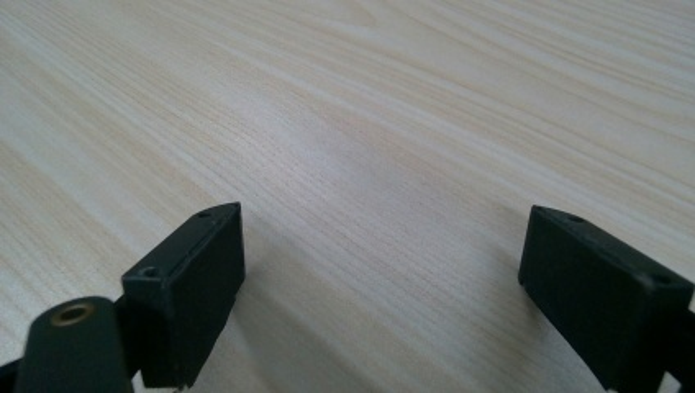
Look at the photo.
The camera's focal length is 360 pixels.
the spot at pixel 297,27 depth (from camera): 15.8 cm
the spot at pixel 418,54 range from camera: 15.0 cm
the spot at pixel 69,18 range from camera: 16.2 cm
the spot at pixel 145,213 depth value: 11.4 cm
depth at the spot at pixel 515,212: 11.6 cm
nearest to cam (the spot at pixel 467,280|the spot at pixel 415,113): the spot at pixel 467,280
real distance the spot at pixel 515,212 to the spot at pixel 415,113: 5.0 cm
